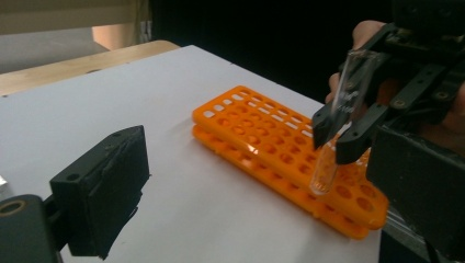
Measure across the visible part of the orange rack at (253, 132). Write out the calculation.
Actual span ≈ 24.1 cm
Edge pixels: (204, 104), (386, 211)
Span in pixels = √((386 - 204)² + (211 - 104)²) = 211 px
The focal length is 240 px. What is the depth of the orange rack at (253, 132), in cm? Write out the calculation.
Distance = focal length × actual span / span in pixels = 240 × 24.1 / 211 = 27.4 cm
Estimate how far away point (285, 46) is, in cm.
107.8
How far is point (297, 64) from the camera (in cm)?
107.4
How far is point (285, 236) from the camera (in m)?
0.249
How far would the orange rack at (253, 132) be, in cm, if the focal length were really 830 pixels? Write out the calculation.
Distance = focal length × actual span / span in pixels = 830 × 24.1 / 211 = 94.8 cm
